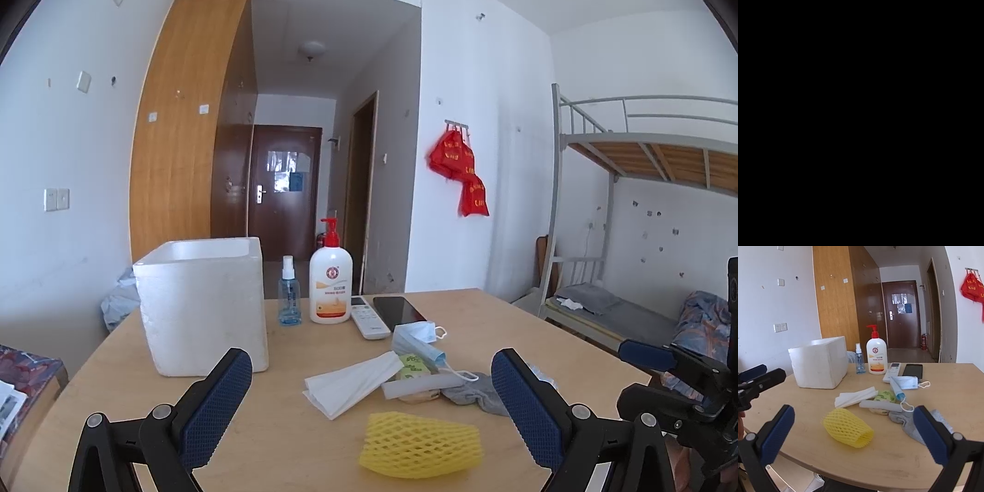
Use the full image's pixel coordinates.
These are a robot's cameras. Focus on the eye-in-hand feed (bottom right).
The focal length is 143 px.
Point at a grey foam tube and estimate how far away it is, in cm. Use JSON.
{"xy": [880, 405], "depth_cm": 33.1}
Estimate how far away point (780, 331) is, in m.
1.342
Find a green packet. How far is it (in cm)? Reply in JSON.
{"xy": [885, 395], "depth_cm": 36.1}
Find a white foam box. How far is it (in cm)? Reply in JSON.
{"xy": [819, 366], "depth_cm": 47.8}
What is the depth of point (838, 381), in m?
0.529
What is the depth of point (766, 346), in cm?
118.0
